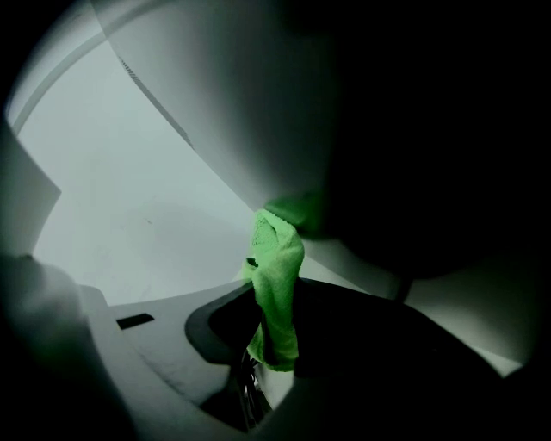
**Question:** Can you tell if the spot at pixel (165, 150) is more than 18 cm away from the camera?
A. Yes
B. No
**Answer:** A

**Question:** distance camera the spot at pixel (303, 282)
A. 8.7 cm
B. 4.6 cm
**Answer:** A

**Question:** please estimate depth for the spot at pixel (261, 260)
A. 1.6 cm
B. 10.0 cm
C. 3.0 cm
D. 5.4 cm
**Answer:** B

